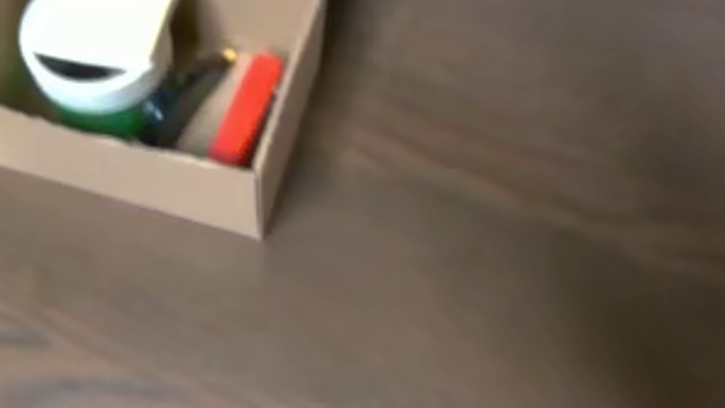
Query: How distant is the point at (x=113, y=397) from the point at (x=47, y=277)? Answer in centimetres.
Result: 8.8
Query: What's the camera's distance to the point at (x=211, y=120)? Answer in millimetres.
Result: 523
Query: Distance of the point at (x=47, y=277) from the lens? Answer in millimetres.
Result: 470
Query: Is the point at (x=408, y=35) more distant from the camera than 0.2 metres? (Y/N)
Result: Y
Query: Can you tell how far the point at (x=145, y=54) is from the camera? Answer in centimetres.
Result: 43.2
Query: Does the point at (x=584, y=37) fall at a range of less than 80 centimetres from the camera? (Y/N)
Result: Y
